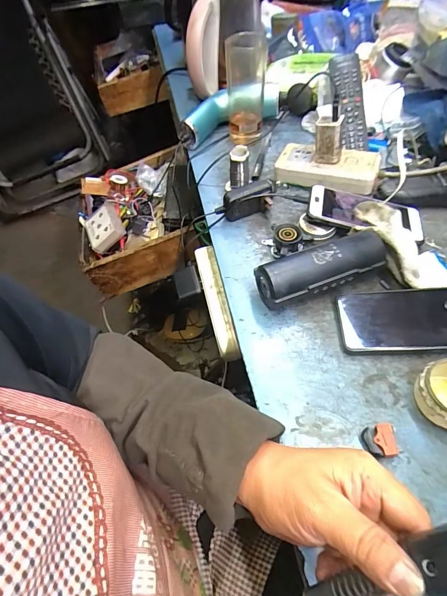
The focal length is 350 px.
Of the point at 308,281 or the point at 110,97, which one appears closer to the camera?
the point at 308,281

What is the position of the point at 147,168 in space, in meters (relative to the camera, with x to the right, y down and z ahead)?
(-0.172, -0.293, 0.789)

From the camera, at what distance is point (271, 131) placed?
63.3 cm

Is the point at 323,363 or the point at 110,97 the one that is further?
the point at 110,97

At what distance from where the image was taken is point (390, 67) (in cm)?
60.3

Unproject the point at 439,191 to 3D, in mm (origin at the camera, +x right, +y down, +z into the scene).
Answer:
(308, -152, 497)

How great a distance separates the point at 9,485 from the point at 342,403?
28.5 cm

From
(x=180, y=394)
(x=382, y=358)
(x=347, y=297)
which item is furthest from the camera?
(x=347, y=297)

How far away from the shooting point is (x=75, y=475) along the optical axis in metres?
0.221

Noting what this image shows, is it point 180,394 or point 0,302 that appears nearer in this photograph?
point 0,302

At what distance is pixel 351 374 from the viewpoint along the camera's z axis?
0.365 meters

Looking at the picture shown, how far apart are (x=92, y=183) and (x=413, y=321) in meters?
0.758

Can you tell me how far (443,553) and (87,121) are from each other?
71.56 inches

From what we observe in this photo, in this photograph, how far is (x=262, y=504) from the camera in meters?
0.250

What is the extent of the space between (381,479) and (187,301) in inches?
47.37

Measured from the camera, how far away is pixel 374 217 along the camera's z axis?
0.443 m

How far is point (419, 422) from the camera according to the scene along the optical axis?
0.335 m

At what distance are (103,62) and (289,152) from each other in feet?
3.316

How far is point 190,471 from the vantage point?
0.915 ft

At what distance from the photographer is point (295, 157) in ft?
1.803

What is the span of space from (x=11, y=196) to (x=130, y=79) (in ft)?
3.509

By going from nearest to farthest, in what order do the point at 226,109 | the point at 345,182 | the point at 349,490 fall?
the point at 349,490, the point at 345,182, the point at 226,109

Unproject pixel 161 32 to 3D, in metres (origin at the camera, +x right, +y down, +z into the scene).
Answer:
(-0.162, -0.697, 0.916)
